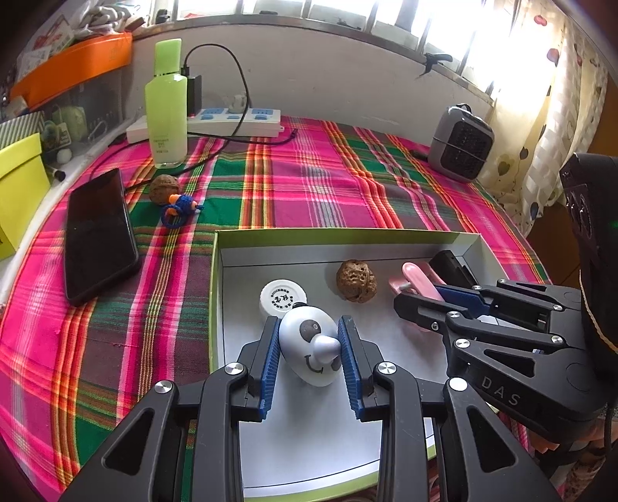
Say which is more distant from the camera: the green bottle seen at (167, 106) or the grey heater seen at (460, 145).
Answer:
grey heater
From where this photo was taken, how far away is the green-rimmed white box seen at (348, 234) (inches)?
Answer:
6.2
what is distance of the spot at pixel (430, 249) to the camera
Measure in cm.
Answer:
19.3
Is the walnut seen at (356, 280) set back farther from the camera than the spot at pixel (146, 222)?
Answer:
Nope.
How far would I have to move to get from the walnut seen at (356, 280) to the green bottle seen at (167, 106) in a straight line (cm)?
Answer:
25.0
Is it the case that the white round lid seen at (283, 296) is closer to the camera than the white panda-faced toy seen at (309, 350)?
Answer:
Nope.
